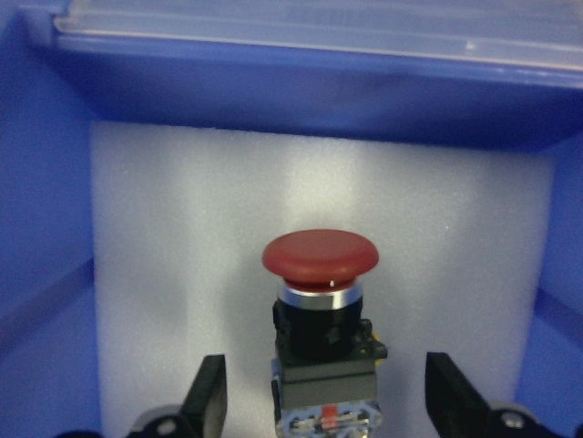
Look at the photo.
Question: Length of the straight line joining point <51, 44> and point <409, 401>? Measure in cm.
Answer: about 19 centimetres

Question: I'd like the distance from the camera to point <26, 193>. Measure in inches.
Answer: about 5 inches

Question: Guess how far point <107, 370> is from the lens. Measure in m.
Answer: about 0.18 metres

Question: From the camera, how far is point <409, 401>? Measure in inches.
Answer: about 7 inches

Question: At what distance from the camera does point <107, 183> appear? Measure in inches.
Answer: about 6 inches

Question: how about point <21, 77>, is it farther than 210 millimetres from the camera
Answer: no

